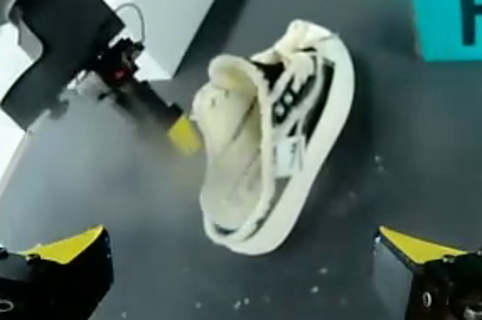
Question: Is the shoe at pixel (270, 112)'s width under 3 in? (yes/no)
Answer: no

